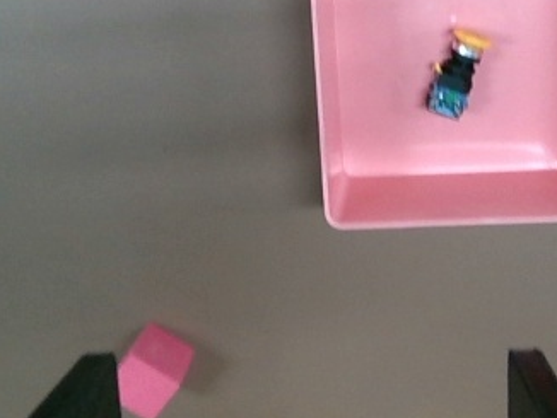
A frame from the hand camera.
(1) Quick check: is the pink cube seen at column 154, row 365 more than 5.3 inches wide? (Y/N)
Solution: N
(2) Right or left? Which way must the pink cube seen at column 154, row 365 be moved for it to appear horizontally centred in the photo?
Solution: right
